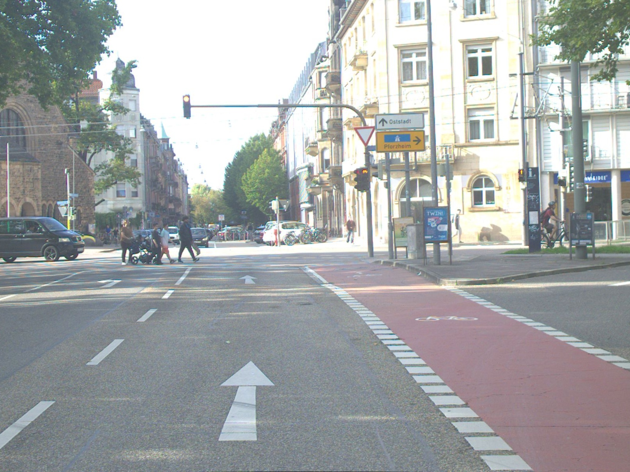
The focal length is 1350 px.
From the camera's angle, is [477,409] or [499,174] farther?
[499,174]

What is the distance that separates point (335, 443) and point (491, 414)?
191 centimetres

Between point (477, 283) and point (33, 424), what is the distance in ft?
62.3

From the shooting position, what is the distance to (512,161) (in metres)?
76.9

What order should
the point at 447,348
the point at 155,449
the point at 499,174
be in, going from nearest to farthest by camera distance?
the point at 155,449, the point at 447,348, the point at 499,174

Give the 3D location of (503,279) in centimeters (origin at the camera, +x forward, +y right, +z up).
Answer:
(2866, 400, -91)

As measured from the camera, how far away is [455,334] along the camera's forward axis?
17.3 m

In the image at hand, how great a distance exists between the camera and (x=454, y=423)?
10054 millimetres

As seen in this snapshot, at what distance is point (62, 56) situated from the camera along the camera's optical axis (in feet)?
158

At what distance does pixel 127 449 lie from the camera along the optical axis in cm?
904

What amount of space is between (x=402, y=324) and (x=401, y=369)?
17.5 feet

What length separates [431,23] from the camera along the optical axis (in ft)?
257

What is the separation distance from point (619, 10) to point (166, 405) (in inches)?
915

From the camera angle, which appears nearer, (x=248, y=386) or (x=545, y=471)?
(x=545, y=471)

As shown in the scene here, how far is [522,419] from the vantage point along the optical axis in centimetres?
1033

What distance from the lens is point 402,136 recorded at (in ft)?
135

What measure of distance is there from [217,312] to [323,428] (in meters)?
11.8

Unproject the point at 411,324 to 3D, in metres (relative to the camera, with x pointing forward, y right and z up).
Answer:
(18.67, 1.33, -1.22)

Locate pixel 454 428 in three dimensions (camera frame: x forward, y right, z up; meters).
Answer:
(9.99, 1.03, -1.42)

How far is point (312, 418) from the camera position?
34.1 ft

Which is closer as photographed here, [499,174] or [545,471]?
[545,471]

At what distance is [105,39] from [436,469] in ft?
130

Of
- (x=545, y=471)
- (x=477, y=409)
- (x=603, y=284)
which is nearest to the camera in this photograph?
(x=545, y=471)
